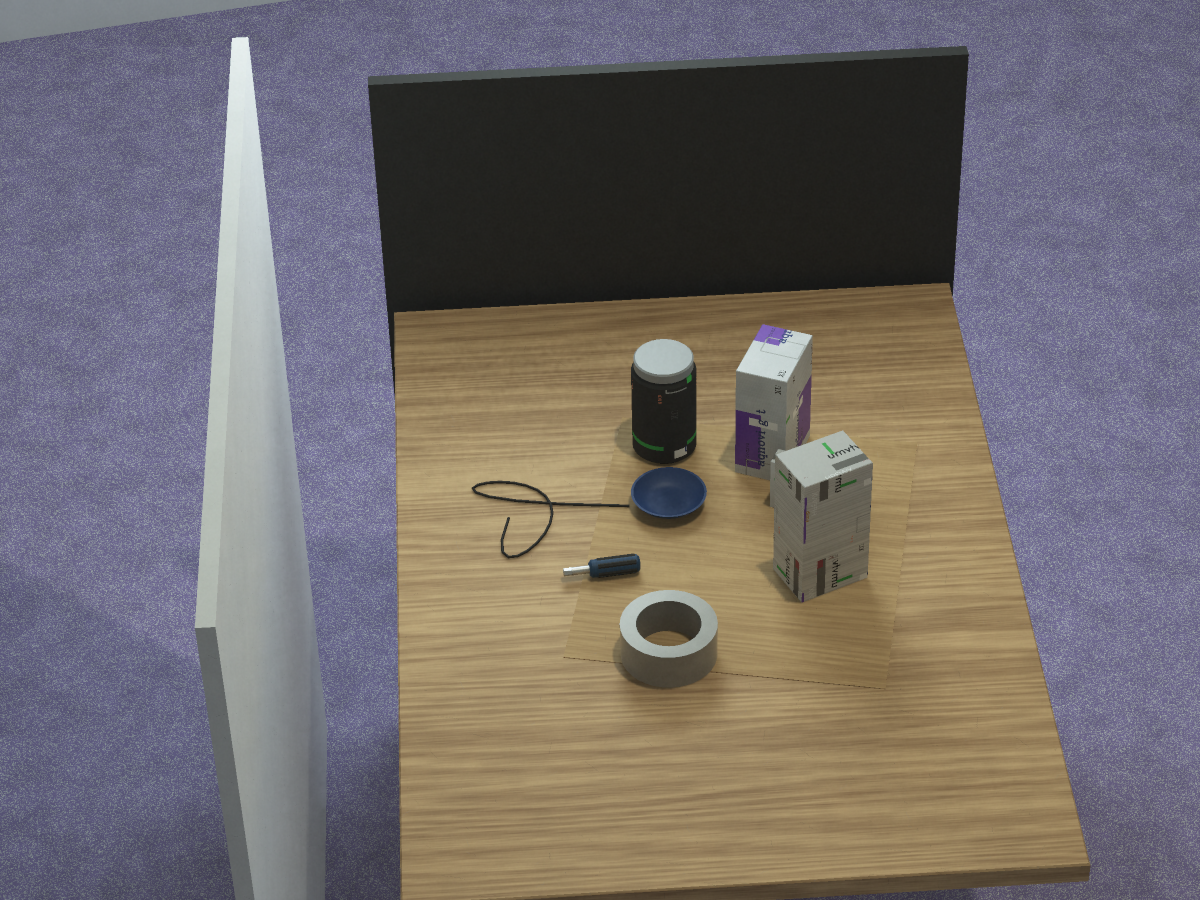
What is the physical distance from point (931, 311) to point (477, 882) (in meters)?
1.144

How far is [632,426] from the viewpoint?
12.434 feet

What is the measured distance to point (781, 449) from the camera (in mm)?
3724

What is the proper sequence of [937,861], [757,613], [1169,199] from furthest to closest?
[1169,199]
[757,613]
[937,861]

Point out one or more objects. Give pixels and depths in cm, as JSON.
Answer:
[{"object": "screwdriver", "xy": [607, 566], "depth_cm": 362.0}]

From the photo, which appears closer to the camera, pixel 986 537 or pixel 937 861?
pixel 937 861

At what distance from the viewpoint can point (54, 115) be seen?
5839mm

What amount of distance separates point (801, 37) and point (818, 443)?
2.589 m

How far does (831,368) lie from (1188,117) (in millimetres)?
2059

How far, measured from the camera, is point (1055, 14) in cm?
603.4

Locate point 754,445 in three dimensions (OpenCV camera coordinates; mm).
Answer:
(191, -6, 3736)

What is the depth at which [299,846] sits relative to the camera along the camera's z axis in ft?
12.738

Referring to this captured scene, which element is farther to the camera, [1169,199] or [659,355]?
[1169,199]

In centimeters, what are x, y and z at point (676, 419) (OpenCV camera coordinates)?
(9.4, -3.8, 374.2)

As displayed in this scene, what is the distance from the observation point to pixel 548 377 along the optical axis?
12.896 ft

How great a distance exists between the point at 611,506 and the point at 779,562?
0.240 metres

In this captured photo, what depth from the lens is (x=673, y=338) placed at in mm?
3987

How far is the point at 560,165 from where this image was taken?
12.906 feet
